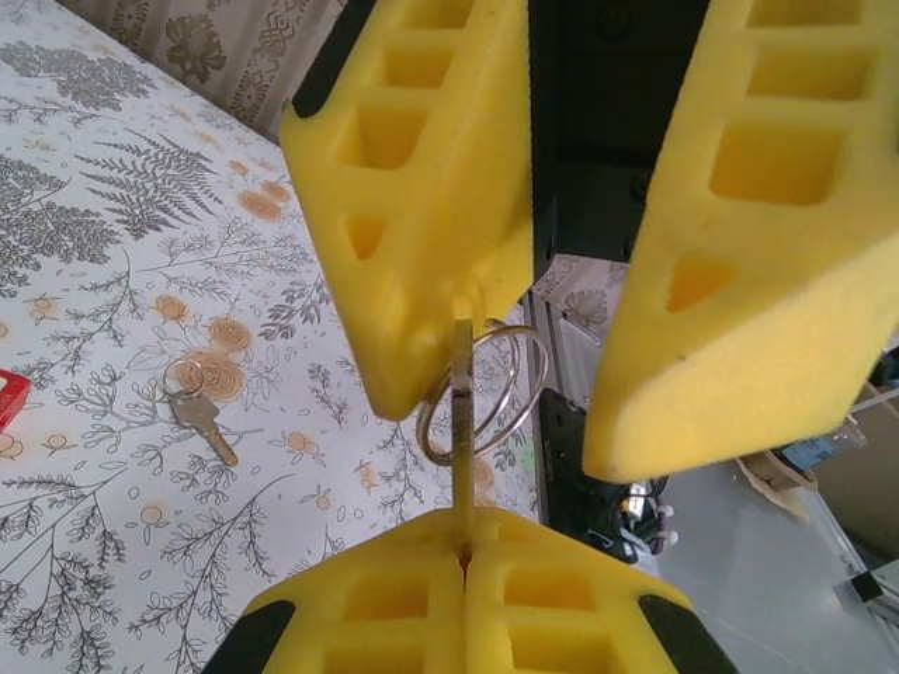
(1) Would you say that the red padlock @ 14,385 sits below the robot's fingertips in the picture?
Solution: No.
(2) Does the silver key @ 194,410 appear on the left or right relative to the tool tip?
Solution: The silver key @ 194,410 lies to the gripper's left.
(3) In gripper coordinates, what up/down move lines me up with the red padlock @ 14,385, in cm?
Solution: In the gripper's frame, the vertical correction needed to align with the red padlock @ 14,385 is 5.0 centimetres down.
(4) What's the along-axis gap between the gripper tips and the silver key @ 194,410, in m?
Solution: Only counting the approach direction, the silver key @ 194,410 is forward of the fingertip plane by 0.183 metres.
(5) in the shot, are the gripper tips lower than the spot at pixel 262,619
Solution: No.
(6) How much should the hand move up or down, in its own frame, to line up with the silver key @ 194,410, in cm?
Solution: The gripper's vertical error to the silver key @ 194,410, expressed in its own frame, is 9.6 centimetres down.
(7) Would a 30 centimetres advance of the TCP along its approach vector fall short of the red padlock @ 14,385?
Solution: no
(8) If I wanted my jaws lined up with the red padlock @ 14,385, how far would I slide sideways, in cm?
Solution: To be in line with the red padlock @ 14,385, the fingertips should slide 19.4 centimetres left.
